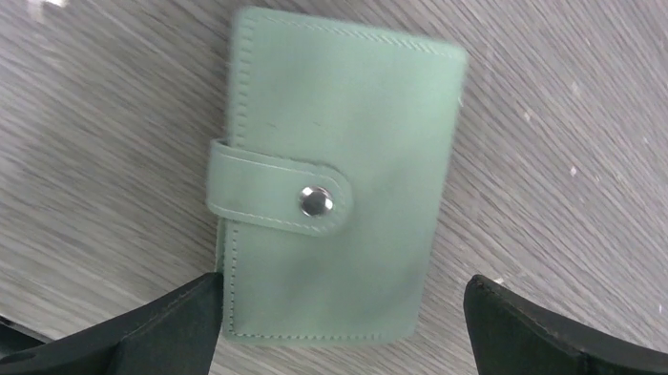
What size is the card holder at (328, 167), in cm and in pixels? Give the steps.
Actual size ≈ 10.3 cm
Edges: (295, 343), (353, 24)
Size in pixels = √((353 - 295)² + (343 - 24)²) = 324 px
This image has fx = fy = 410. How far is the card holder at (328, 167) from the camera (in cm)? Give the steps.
Distance from the camera = focal length · actual size / size in pixels = 410 · 10.3 / 324 = 13.0 cm
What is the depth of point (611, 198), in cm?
18.5
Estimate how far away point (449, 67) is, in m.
0.13
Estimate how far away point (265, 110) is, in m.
0.12
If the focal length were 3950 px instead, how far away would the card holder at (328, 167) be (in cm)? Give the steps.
Distance from the camera = focal length · actual size / size in pixels = 3950 · 10.3 / 324 = 125.6 cm
